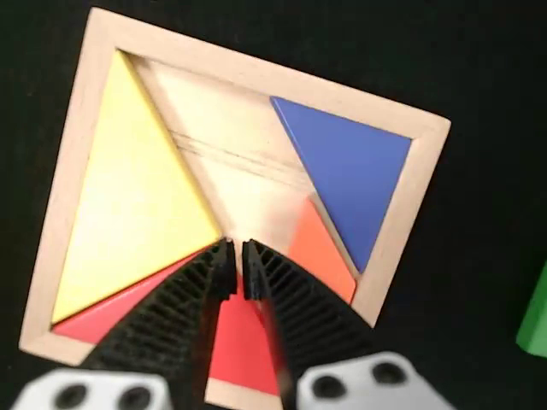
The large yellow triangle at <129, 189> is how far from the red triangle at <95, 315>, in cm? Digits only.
5
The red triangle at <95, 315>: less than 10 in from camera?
Yes
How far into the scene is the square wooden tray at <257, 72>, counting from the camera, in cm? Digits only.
12
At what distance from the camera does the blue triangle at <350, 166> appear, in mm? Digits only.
129
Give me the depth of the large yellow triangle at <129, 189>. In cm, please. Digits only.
13
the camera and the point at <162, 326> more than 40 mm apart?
Yes
